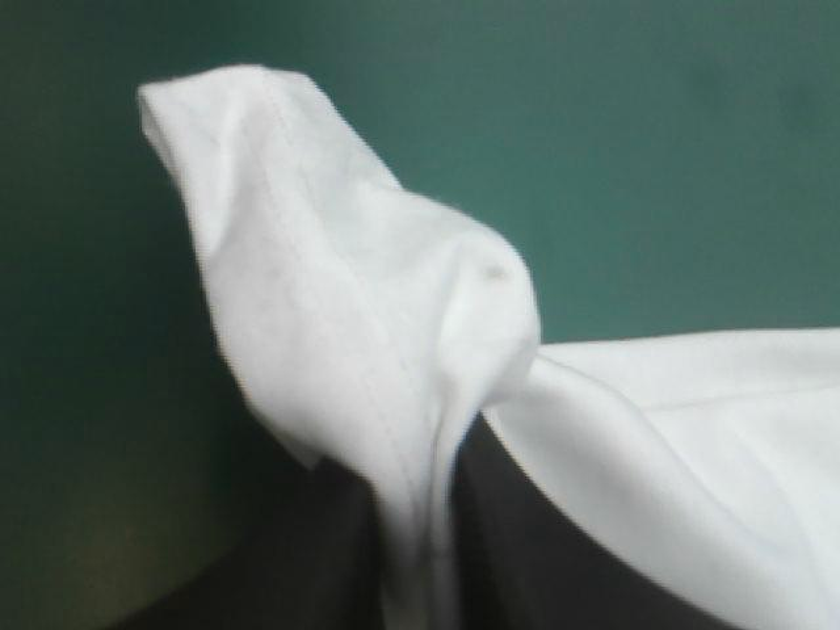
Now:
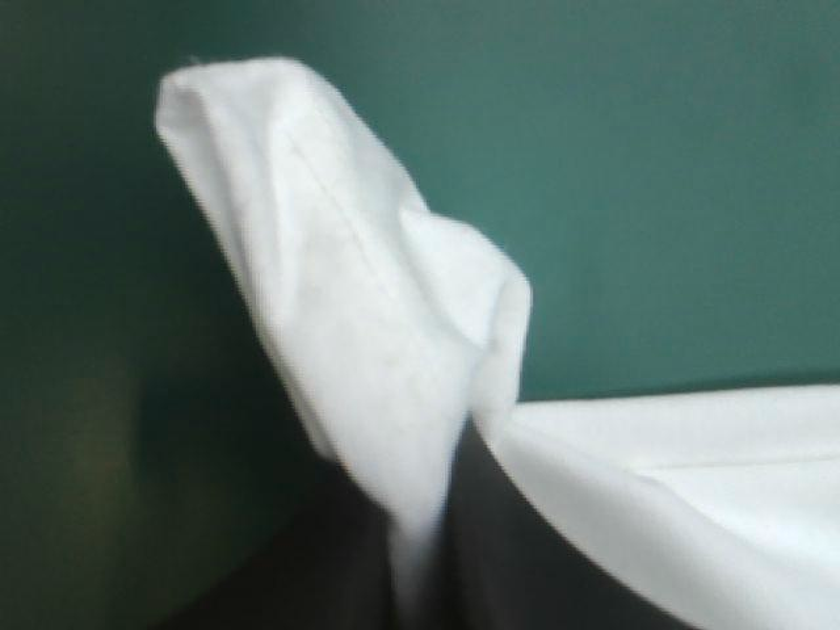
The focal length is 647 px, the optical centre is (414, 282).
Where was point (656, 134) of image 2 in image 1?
[585, 133]
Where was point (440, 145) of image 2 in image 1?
[411, 142]
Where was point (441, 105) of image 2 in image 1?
[411, 112]
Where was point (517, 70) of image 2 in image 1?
[471, 85]
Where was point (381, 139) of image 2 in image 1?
[363, 138]
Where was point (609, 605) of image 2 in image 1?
on the gripper
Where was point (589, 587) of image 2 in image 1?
on the gripper
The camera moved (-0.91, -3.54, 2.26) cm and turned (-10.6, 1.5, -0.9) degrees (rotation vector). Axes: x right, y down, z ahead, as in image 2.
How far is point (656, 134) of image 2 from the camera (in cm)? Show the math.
Match in image 1: (585, 133)
Lens distortion: small
Corrected for the turn = (585, 133) rotated by (10.6, -1.5, 0.9) degrees = (580, 4)
Parallax in y = 4 - 134 = -130 px
Pixels from centre = 4 - 282 = -278 px
Depth = (focal length · move down - pixels from centre · move ahead) / parallax = (647 · (-3.54) - (-278) · 2.26) / (-130) = (-2290.38 - (-628.28)) / (-130) = -1662.1 / (-130) = 12.8 cm
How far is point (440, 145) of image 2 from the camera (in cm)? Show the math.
Match in image 1: (411, 142)
Lens distortion: small
Corrected for the turn = (411, 142) rotated by (10.6, -1.5, 0.9) degrees = (397, 10)
Parallax in y = 10 - 145 = -135 px
Pixels from centre = 10 - 282 = -272 px
Depth = (focal length · move down - pixels from centre · move ahead) / parallax = (647 · (-3.54) - (-272) · 2.26) / (-135) = (-2290.38 - (-614.72)) / (-135) = -1675.66 / (-135) = 12.4 cm
